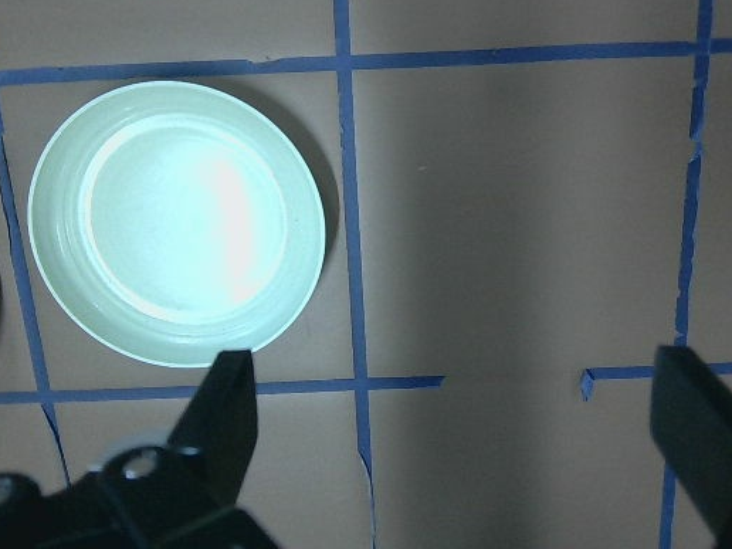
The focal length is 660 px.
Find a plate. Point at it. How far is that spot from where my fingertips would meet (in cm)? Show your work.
Where the fingertips would meet: at (451, 366), depth ≈ 15.9 cm
Plate: at (176, 230), depth ≈ 46.6 cm
Forward = object depth - fingertip depth = 46.6 - 15.9 = 30.7 cm
Right of the fingertips ≈ -17.1 cm
Down from the fingertips ≈ -2.1 cm
Straight-line distance = √(forward² + right² + down²) = √(30.7² + (-17.1)² + (-2.1)²) = 35.2 cm
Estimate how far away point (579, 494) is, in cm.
53.1
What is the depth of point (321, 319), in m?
0.490
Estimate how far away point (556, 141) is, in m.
0.458
